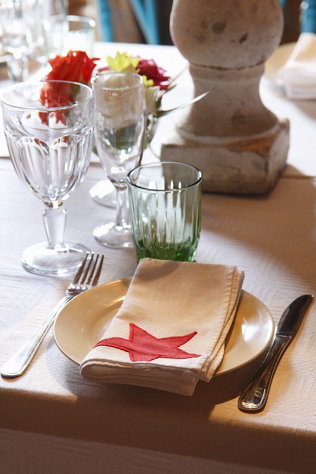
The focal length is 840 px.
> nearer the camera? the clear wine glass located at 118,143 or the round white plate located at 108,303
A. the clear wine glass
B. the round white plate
B. the round white plate
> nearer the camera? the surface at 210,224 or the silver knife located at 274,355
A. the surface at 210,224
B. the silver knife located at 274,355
B. the silver knife located at 274,355
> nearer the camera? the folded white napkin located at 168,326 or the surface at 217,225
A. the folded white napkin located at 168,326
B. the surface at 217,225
A. the folded white napkin located at 168,326
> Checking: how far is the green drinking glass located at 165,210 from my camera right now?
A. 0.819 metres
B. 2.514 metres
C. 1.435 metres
A. 0.819 metres
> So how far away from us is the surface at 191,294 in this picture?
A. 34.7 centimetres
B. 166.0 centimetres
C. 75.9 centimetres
C. 75.9 centimetres
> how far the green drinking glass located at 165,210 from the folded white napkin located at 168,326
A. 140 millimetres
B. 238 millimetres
A. 140 millimetres
